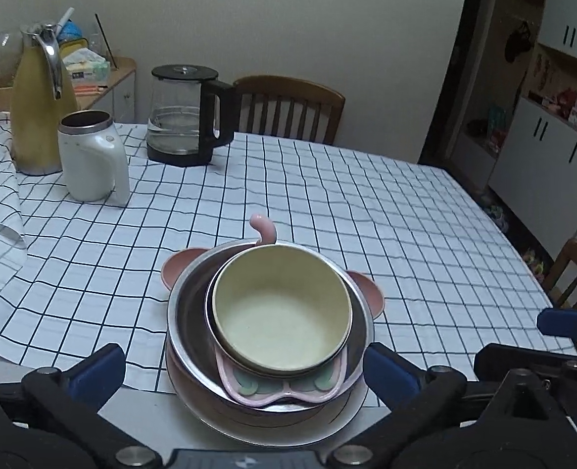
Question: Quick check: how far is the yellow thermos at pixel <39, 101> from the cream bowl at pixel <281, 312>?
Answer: 22 inches

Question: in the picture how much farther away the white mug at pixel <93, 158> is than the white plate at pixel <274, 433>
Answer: 8 inches

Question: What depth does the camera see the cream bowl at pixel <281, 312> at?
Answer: 13 inches

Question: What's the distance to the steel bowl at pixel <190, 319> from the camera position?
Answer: 12 inches

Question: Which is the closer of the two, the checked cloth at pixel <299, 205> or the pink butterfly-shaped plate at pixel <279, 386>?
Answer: the pink butterfly-shaped plate

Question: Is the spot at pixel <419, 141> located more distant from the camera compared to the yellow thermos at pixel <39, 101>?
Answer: yep

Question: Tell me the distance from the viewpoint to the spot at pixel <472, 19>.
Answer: 105 inches

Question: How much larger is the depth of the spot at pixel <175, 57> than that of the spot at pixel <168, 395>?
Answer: 39 inches

